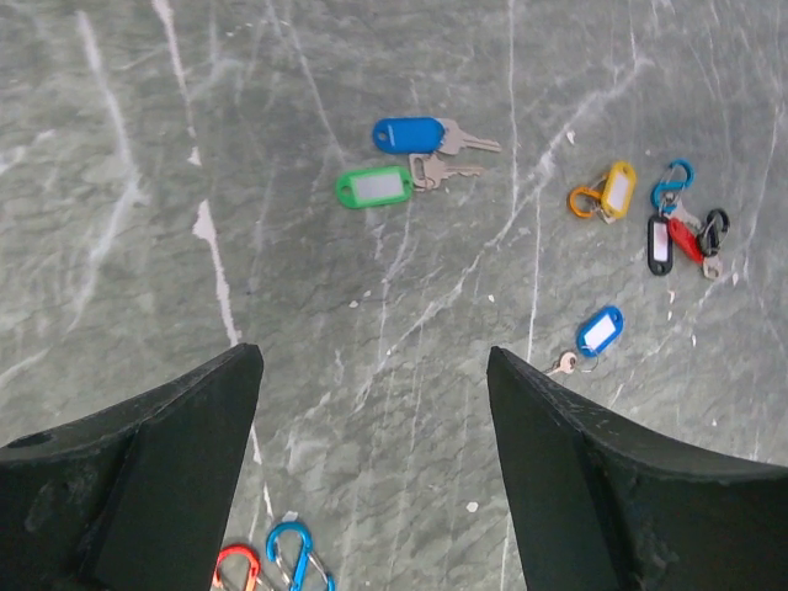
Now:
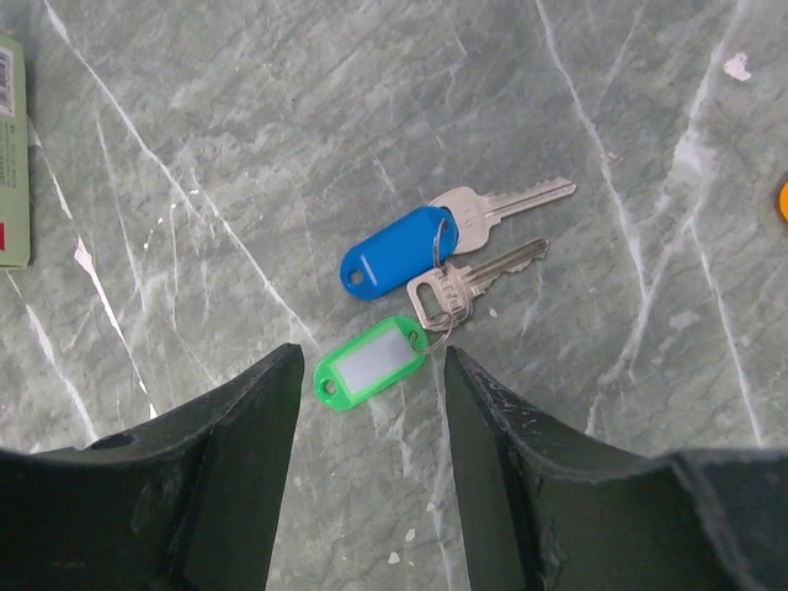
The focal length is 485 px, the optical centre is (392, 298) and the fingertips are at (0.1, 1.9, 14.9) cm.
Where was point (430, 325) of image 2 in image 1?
[417, 182]
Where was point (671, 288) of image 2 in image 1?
[523, 215]
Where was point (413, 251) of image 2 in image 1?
[420, 139]
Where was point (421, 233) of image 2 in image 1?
[428, 131]
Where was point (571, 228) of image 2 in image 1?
[493, 168]
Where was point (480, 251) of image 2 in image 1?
[451, 156]
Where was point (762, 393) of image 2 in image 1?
[541, 273]
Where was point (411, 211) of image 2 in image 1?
[423, 117]
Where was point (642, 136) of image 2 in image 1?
[532, 143]
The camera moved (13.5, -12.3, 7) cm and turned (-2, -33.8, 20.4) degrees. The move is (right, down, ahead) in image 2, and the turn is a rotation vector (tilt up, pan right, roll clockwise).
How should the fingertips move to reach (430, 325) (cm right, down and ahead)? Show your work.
In image 1: (417, 182)
Lens distortion: small
Corrected for the turn = (417, 182) rotated by (2, 33.8, -20.4) degrees = (686, 77)
Shift in x = 686 - 430 = 256 px
Pixels from centre = 686 - 392 = 294 px
Depth = (focal length * move right - pixels from centre * move ahead) / shift = (485 * 13.5 - 294 * 7) / 256 = (6547.5 - 2058) / 256 = 4489.5 / 256 = 17.5 cm
Right of the camera = (x - centre x) * depth / focal length = (430 - 392) * 17.5 / 485 = 1.4 cm
Down from the camera = (y - centre y) * depth / focal length = (325 - 298) * 17.5 / 485 = 1.0 cm
From the fingertips = (right, down, depth) - fingertips = (1.4, 1.0, 17.5) - (0.1, 1.9, 14.9) = (1.3, -0.9, 2.6) cm
Between the fingers? no
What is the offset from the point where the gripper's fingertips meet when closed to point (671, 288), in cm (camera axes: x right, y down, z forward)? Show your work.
In image 1: (523, 215)
Lens distortion: small
Corrected for the turn = (523, 215) rotated by (2, 33.8, -20.4) degrees = (872, 33)
Shift in y = 33 - 288 = -255 px
Pixels from centre = 33 - 298 = -265 px
Depth = (focal length * move down - pixels from centre * move ahead) / shift = (485 * (-12.3) - (-265) * 7) / (-255) = (-5965.5 - (-1855)) / (-255) = -4110.5 / (-255) = 16.1 cm
Right of the camera = (x - centre x) * depth / focal length = (671 - 392) * 16.1 / 485 = 9.3 cm
Down from the camera = (y - centre y) * depth / focal length = (288 - 298) * 16.1 / 485 = -0.3 cm
From the fingertips = (right, down, depth) - fingertips = (9.3, -0.3, 16.1) - (0.1, 1.9, 14.9) = (9.2, -2.2, 1.2) cm
Between the fingers? no
